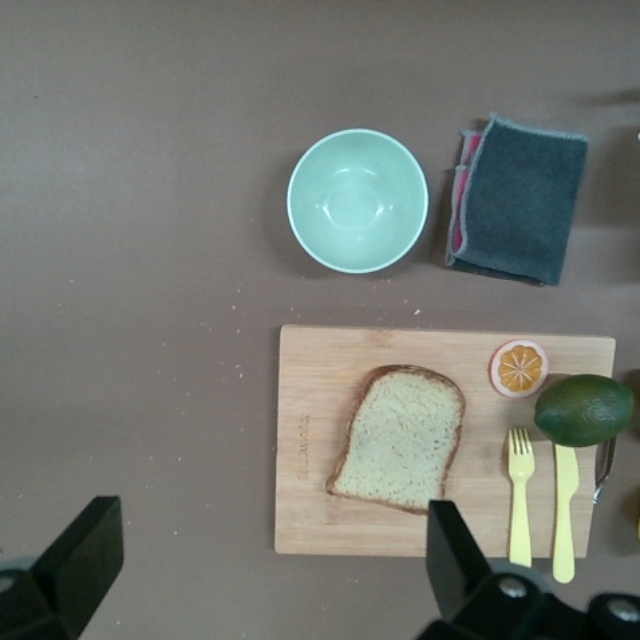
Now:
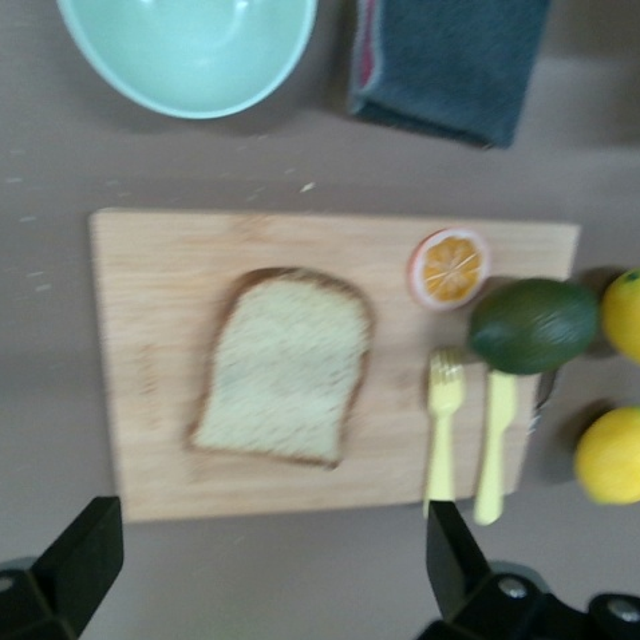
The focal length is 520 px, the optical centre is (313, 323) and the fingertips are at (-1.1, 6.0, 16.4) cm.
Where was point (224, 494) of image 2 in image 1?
[350, 536]
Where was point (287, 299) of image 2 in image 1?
[404, 386]
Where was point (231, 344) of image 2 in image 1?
[365, 416]
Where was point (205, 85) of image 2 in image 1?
[359, 252]
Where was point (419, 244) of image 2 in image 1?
[496, 350]
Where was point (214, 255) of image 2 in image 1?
[355, 355]
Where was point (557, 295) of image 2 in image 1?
[599, 385]
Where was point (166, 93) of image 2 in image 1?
[336, 257]
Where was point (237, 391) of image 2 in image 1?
[367, 451]
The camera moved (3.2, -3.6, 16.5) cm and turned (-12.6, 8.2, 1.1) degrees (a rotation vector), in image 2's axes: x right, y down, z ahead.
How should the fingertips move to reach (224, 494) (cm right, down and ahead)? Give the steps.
Match in image 1: (350, 536)
Lens distortion: small
Corrected for the turn = (350, 536) rotated by (12.6, -8.2, -1.1) degrees = (278, 411)
Disparity in y = 411 − 494 = -83 px
Pixels from centre = 411 − 323 = 88 px
Depth = (focal length × move down − pixels from centre × move ahead) ÷ disparity = (520 × (-3.6) − 88 × 16.5) ÷ (-83) = (-1872 − 1452) ÷ (-83) = -3324 ÷ (-83) = 40.0 cm
Right of the camera = (x − centre x) × depth ÷ focal length = (224 − 313) × 40.0 ÷ 520 = -6.8 cm
Down from the camera = (y − centre y) × depth ÷ focal length = (494 − 323) × 40.0 ÷ 520 = 13.2 cm
Offset = (right, down, depth) − fingertips = (-6.8, 13.2, 40.0) − (-1.1, 6.0, 16.4) = (-5.7, 7.2, 23.6) cm
Between the fingers? no
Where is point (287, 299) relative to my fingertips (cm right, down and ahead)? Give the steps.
Match in image 1: (404, 386)
Lens distortion: small
Corrected for the turn = (404, 386) rotated by (12.6, -8.2, -1.1) degrees = (328, 270)
Disparity in x = 328 − 287 = 41 px
Pixels from centre = 328 − 313 = 15 px
Depth = (focal length × move right − pixels from centre × move ahead) ÷ disparity = (520 × 3.2 − 15 × 16.5) ÷ 41 = (1664 − 247.5) ÷ 41 = 1416.5 ÷ 41 = 34.5 cm
Right of the camera = (x − centre x) × depth ÷ focal length = (287 − 313) × 34.5 ÷ 520 = -1.7 cm
Down from the camera = (y − centre y) × depth ÷ focal length = (299 − 323) × 34.5 ÷ 520 = -1.6 cm
Offset = (right, down, depth) − fingertips = (-1.7, -1.6, 34.5) − (-1.1, 6.0, 16.4) = (-0.6, -7.6, 18.1) cm
Between the fingers? no
